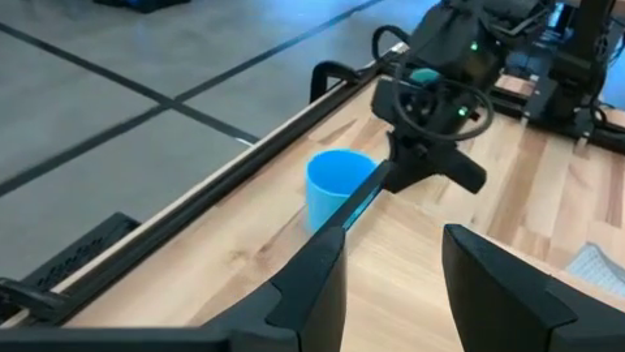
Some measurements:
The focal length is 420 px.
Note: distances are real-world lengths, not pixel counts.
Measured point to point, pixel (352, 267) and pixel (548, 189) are 460 mm apart.
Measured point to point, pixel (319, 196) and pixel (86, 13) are 3420 mm apart.
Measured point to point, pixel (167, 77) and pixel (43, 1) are 1539 mm apart.
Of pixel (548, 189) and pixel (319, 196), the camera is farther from pixel (548, 189).
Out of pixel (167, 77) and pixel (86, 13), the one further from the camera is pixel (86, 13).
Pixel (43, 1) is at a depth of 3305 mm.
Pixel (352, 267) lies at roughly 311 mm from the camera.
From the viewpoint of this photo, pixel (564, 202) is 599 mm away.
